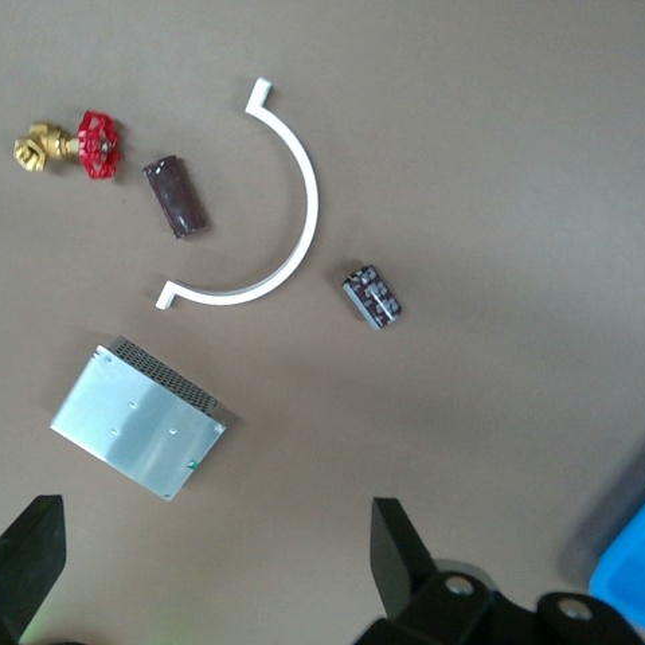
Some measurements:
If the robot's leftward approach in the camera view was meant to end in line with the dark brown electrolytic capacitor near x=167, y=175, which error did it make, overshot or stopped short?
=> stopped short
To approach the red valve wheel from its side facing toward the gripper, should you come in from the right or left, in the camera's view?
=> right
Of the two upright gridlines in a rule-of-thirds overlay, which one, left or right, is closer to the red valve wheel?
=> left
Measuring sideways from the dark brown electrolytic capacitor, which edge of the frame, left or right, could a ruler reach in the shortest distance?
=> left
